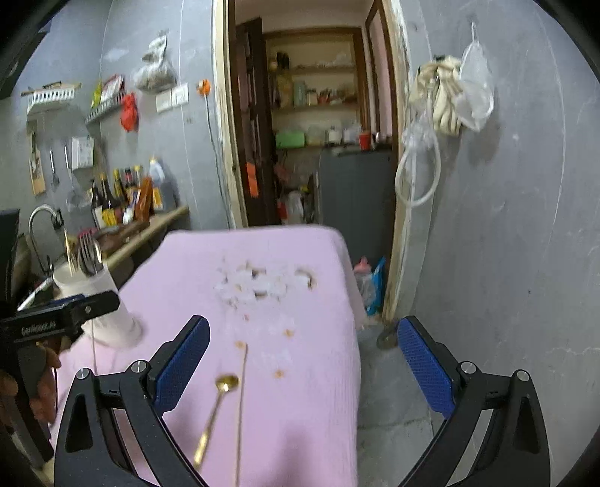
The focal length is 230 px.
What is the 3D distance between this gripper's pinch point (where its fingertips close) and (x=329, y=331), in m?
0.186

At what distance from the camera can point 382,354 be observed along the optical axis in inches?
40.39

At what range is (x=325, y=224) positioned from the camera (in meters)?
1.318

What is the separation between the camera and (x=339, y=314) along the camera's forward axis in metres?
0.329

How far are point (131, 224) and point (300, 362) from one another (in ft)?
2.754

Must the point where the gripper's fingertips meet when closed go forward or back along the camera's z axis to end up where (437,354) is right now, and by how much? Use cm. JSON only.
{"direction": "back", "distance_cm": 5.8}

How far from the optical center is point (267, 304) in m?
0.356

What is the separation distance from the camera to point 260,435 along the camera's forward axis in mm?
173

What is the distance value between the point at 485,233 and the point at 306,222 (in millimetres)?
1533

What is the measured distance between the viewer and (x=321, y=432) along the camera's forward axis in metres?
0.176

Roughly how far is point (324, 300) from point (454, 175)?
639 mm

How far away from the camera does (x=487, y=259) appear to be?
47.6cm

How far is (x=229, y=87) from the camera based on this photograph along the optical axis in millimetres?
719

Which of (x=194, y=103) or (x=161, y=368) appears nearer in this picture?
(x=161, y=368)

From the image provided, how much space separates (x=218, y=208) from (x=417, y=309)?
3.399ft

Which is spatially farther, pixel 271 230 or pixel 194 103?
pixel 194 103

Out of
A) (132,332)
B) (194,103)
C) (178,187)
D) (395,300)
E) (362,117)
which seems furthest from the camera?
(362,117)

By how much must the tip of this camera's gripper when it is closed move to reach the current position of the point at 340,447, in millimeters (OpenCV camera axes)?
(36, 149, 30)

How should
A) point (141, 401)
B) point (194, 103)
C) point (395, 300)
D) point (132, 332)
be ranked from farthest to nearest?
point (395, 300) > point (194, 103) > point (132, 332) > point (141, 401)

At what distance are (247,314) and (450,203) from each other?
0.738 metres

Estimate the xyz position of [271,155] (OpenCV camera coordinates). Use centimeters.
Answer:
(-22.9, -74.2, 164.5)

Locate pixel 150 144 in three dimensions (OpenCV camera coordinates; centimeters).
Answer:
(-68.5, -49.1, 79.3)

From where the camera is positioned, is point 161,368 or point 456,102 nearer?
point 161,368

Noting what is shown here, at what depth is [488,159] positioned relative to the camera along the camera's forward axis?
0.422 metres

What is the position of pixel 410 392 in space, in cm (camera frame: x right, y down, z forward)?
(48.9, 62.4, 81.0)

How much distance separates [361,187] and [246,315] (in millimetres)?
1066

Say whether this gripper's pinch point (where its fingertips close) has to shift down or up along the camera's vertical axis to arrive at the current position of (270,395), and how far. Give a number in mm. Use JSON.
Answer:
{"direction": "down", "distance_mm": 119}
